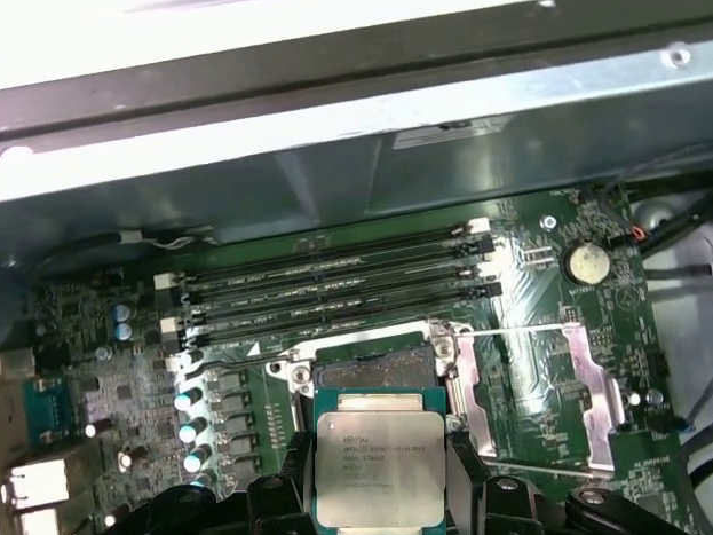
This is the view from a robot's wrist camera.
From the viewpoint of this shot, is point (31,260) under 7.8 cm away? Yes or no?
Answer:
no
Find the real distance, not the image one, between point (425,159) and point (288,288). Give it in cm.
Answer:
11 cm
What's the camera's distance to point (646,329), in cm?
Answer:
23 cm
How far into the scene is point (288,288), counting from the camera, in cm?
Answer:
22 cm
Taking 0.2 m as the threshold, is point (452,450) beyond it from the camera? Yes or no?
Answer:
no
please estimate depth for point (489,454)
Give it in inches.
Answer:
8 in
